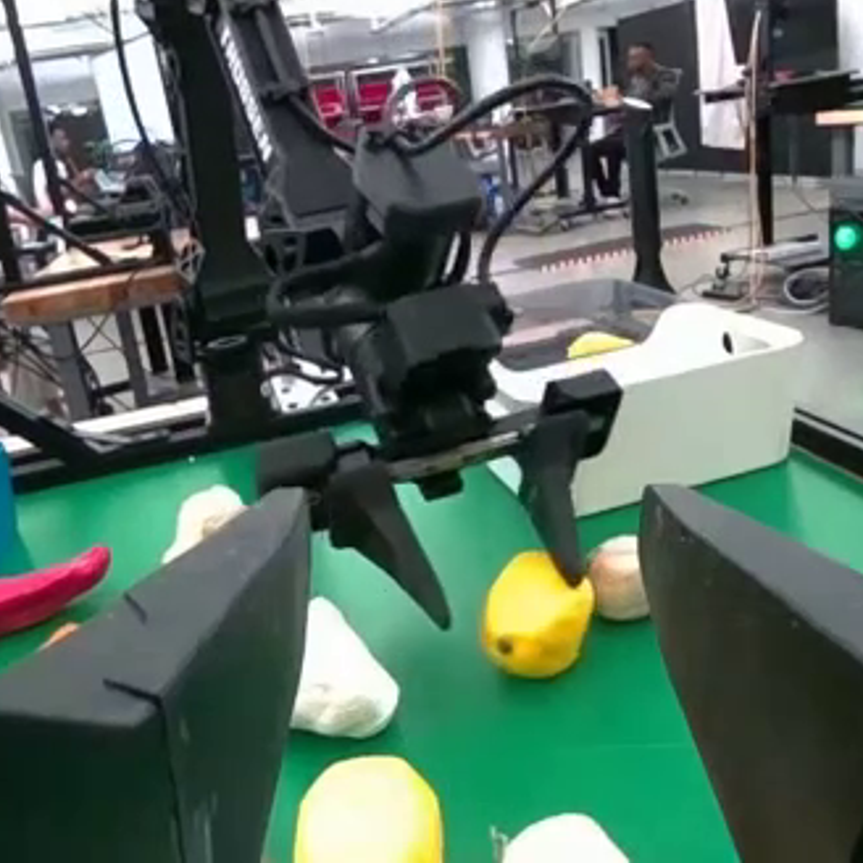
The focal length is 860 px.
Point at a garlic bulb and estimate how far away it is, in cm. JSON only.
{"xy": [616, 577], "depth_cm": 41.4}
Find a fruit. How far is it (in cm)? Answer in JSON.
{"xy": [535, 622], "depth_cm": 38.0}
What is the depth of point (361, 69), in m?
4.420
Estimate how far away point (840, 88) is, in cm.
346.6
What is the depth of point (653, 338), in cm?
66.1
